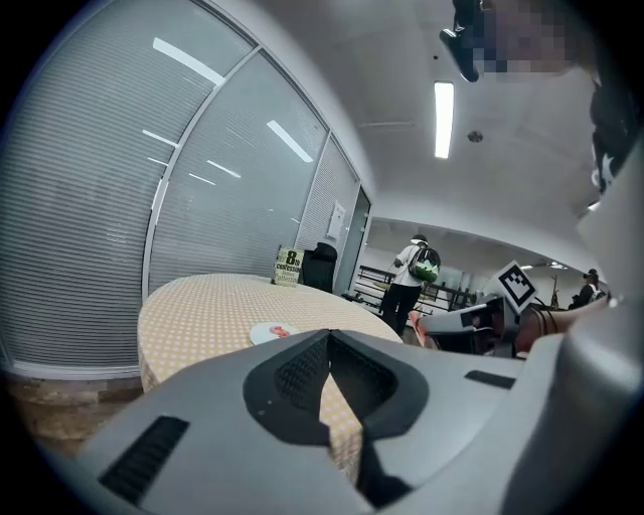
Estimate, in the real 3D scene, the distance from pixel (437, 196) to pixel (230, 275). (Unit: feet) 12.0
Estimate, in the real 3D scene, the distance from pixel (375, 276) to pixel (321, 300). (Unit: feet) 9.6
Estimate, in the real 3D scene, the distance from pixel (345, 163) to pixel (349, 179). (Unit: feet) 0.9
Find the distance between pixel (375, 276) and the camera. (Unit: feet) 11.4
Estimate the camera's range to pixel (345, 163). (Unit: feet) 6.3
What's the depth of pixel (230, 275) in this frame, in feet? 2.7
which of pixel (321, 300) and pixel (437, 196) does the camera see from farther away pixel (437, 196)
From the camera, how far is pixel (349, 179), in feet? 7.0
